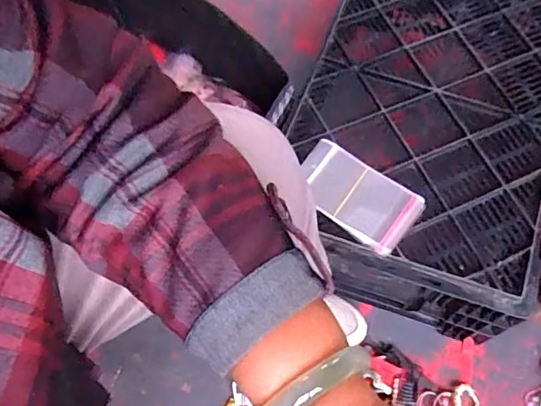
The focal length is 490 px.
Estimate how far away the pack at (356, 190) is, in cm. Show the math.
Edge pixels: (302, 164), (408, 232)
Physical size ≈ 16.7 cm
Apparent size = √((408 - 302)² + (232 - 164)²) = 126 px
Distance from the camera = focal length · physical size / apparent size = 490 · 16.7 / 126 = 64.9 cm
